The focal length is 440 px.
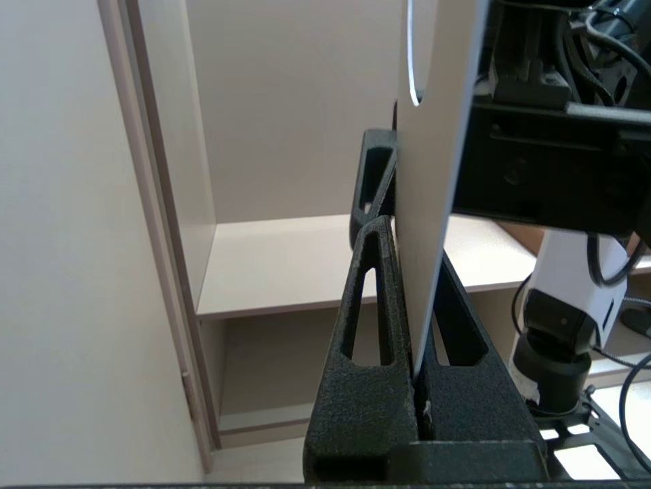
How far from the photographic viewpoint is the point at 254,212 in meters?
1.350

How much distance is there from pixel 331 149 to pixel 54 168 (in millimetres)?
919

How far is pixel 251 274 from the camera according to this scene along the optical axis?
1067 millimetres

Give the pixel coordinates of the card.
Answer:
(438,135)

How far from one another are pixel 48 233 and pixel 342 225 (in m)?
0.962

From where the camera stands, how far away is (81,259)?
0.493 meters

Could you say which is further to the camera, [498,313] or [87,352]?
[498,313]

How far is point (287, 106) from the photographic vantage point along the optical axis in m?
1.235

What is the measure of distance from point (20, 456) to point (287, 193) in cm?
105.3

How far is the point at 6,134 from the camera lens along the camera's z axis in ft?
1.259

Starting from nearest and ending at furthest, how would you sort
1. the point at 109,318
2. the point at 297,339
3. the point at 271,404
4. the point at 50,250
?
1. the point at 50,250
2. the point at 109,318
3. the point at 271,404
4. the point at 297,339

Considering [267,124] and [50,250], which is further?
[267,124]

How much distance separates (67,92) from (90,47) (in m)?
0.114

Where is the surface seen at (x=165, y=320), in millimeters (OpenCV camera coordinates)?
(-286, 138, 810)

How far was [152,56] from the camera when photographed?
75.5cm

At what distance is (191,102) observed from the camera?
3.543 feet

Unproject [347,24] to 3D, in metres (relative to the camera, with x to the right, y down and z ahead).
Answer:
(0.060, -0.579, 1.168)

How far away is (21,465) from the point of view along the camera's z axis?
34.4 centimetres
